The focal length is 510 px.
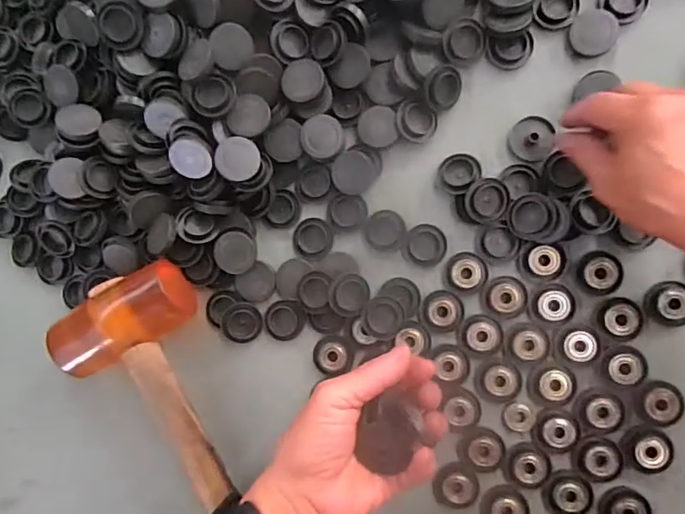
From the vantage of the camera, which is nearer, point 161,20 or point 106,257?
point 161,20

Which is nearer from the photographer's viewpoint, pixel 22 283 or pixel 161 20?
pixel 161 20

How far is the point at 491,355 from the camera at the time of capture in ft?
1.26

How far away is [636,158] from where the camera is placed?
27.2 centimetres

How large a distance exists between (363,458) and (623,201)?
0.21 meters

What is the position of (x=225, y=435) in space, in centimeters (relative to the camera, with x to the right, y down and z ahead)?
(-9.7, 14.9, 42.4)

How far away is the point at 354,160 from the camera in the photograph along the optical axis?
0.39m

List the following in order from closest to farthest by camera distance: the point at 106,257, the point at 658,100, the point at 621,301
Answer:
1. the point at 658,100
2. the point at 621,301
3. the point at 106,257

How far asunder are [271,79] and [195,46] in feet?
0.20

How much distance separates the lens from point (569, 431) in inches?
14.59

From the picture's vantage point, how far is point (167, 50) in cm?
38.0

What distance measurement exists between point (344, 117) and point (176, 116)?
0.13 metres

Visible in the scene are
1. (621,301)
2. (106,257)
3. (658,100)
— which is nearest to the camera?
(658,100)

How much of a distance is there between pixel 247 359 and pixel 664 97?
0.34 m

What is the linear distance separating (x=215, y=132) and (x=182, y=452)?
0.797 feet

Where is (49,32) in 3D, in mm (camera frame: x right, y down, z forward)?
(-250, -192, 433)

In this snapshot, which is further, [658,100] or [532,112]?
[532,112]

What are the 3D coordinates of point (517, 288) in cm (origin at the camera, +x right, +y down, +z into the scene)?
(13.0, 2.4, 37.9)

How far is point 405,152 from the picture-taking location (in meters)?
0.40

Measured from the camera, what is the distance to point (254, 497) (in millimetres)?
278

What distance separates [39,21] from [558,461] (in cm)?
55.2

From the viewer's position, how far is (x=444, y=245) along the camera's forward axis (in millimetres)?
391

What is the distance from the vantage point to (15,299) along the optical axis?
17.49 inches
